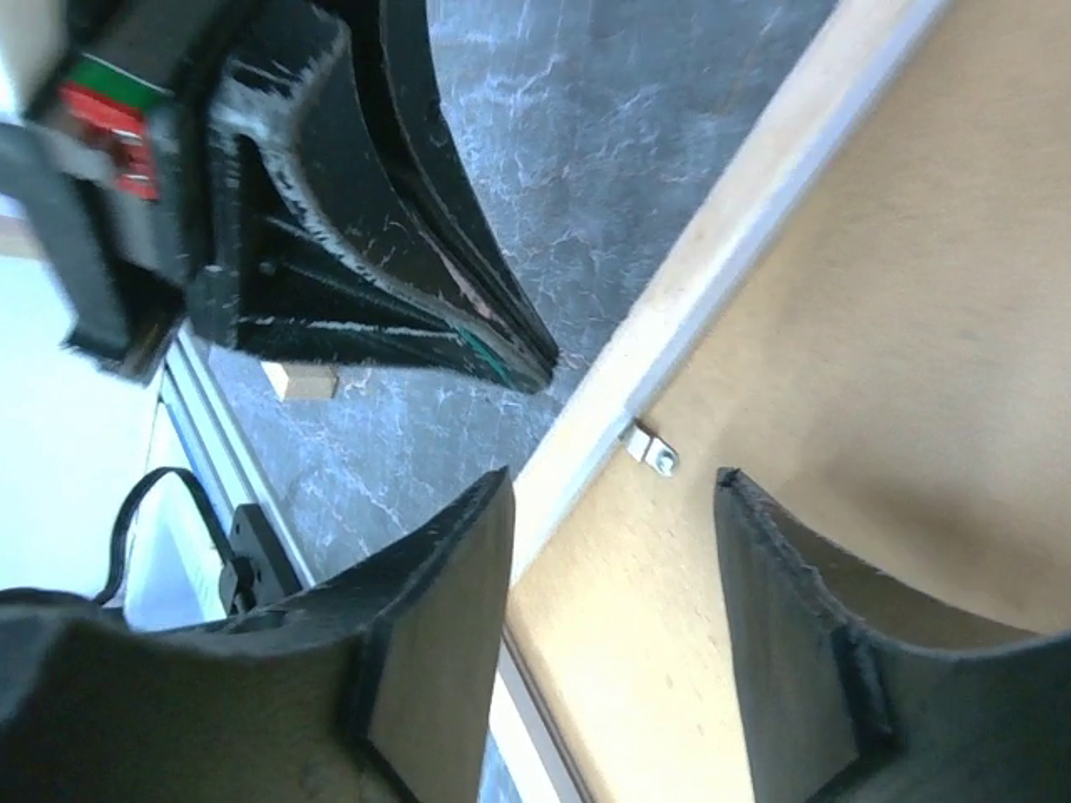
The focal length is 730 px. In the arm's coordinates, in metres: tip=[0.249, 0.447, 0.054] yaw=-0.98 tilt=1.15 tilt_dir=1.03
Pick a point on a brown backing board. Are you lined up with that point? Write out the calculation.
Brown backing board: pixel (1011, 363)
Spot straight below the gripper: (714, 482)
Offset right in the picture ≈ 0.066 m
Offset up in the picture ≈ 0.022 m
Picture right, in the arm's axes = (cos(yaw), sin(yaw)) = (cos(-0.98), sin(-0.98)) = (0.557, -0.830)
Picture up, in the arm's axes = (-sin(yaw), cos(yaw)) = (0.830, 0.557)
Move = offset right × picture right + offset up × picture up = 0.066 × (0.557, -0.830) + 0.022 × (0.830, 0.557) = (0.055, -0.043) m
New position = tip + move = (0.249, 0.447) + (0.055, -0.043) = (0.304, 0.404) m
Length of the move = √(0.055² + (-0.043)²) = 0.070 m
Lined up (within 0.02 m)? 0.070 ≥ 0.02, so no
